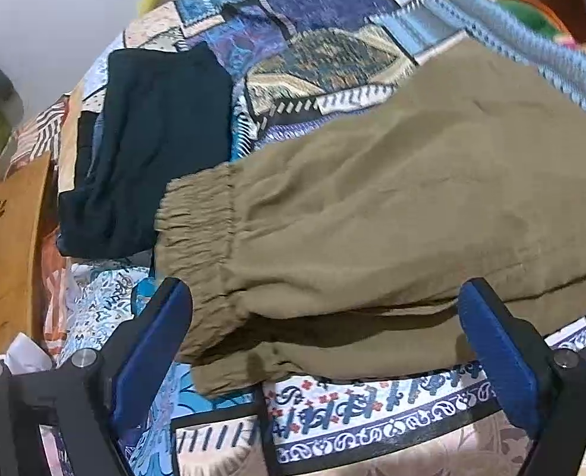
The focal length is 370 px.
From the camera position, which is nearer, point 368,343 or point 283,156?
point 368,343

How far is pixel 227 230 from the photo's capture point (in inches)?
8.43

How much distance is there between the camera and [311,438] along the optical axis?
0.152 metres

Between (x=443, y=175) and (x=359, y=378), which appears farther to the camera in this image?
(x=443, y=175)

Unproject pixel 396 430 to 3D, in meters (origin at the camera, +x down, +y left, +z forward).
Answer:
(0.086, -0.043, 0.141)

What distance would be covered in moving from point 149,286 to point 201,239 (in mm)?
205

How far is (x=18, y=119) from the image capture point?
1305mm

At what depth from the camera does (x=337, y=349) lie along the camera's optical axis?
0.160 m

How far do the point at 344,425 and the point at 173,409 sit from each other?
108mm

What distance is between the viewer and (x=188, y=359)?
176 mm

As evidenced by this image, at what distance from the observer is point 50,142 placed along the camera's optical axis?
0.745m

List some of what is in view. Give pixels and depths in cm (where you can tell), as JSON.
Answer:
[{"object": "patterned bedspread", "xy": [383, 406], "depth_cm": 14.9}, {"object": "olive pants", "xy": [412, 206]}, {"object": "dark garment", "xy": [151, 139], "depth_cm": 44.5}]

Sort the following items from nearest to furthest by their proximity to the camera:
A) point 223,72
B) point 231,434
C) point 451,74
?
point 231,434
point 451,74
point 223,72

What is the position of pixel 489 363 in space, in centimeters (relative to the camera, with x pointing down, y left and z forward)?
(3.6, -5.1, 8.4)

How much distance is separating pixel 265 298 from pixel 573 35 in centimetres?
180.1

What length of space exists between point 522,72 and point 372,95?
17.5 cm

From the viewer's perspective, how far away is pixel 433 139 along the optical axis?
225mm

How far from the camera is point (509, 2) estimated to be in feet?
1.319
